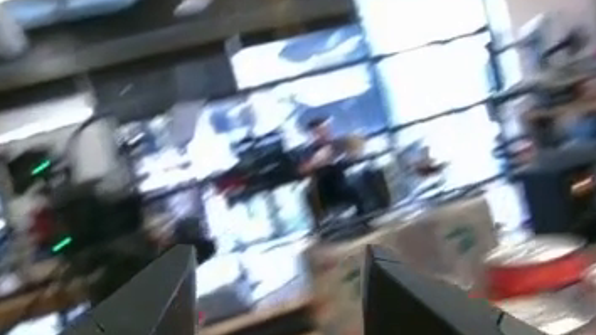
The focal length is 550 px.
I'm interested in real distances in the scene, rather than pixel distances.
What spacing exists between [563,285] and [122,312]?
324 mm

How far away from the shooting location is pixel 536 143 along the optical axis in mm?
3891

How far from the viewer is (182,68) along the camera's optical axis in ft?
12.079

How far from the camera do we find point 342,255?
1.223ft

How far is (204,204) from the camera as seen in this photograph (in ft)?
11.677

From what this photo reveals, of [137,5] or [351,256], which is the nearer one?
[351,256]

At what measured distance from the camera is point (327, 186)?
12.425 ft

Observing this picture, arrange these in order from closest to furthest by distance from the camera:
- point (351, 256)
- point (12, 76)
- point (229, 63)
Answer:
point (351, 256) < point (12, 76) < point (229, 63)

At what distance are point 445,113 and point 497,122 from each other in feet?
1.225

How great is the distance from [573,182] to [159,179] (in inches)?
99.55

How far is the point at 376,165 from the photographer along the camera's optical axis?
3.895m

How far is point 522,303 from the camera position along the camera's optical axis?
0.941ft

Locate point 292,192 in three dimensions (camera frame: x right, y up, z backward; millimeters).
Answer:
(-49, -173, -3714)

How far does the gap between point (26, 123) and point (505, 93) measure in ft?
10.863

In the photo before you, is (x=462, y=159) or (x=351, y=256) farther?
(x=462, y=159)

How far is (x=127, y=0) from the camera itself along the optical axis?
143.03 inches

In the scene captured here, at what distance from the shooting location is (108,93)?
3522 mm

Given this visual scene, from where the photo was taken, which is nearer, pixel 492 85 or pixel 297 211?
pixel 297 211

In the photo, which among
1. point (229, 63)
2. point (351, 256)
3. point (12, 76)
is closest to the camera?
point (351, 256)

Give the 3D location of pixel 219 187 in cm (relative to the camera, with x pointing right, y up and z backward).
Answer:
(-52.4, -13.6, -360.4)

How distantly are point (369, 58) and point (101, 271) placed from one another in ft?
11.979

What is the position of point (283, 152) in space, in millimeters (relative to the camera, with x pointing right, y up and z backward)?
(-106, 100, -3751)

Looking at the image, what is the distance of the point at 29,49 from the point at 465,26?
10.104 feet
